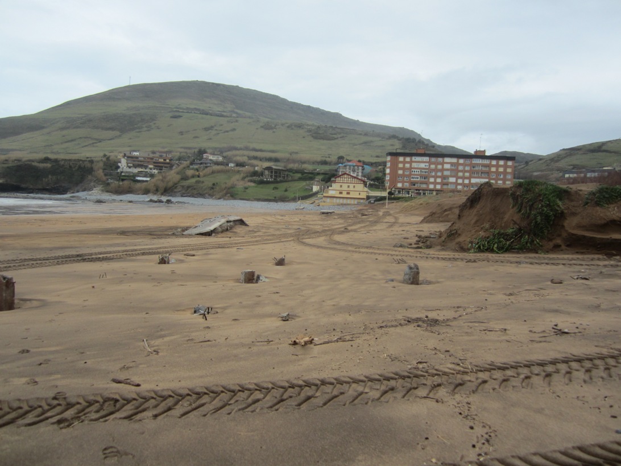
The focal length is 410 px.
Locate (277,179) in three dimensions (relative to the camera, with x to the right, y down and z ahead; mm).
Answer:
(-6027, -9685, 73375)

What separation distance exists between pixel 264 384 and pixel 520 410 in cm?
177

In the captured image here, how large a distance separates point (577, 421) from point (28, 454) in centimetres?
324

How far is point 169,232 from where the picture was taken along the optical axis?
18.8 metres

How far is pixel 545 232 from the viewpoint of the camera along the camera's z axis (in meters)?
11.5

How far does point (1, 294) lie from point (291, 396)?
14.4ft

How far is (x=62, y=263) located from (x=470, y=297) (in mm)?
9205

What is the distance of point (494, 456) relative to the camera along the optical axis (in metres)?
2.25

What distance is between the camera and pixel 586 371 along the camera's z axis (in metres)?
3.20

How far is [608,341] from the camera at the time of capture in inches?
149

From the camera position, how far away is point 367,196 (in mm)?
56156

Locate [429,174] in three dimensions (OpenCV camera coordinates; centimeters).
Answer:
(1971, -960, 6700)

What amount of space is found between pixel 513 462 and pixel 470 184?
6966cm

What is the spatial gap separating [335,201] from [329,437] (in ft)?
170

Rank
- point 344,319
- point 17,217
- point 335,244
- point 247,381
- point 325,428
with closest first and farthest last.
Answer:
point 325,428, point 247,381, point 344,319, point 335,244, point 17,217

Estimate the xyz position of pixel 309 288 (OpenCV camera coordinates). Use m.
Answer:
(-0.01, 0.94, 6.84)

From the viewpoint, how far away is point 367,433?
2.46 m

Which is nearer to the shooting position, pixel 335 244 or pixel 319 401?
pixel 319 401

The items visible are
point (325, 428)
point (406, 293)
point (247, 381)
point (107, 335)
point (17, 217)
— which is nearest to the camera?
point (325, 428)

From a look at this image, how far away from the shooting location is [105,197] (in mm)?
62250

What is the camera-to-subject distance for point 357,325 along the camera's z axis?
4523mm

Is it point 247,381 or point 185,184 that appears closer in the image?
point 247,381

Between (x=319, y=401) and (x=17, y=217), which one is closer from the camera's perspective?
(x=319, y=401)
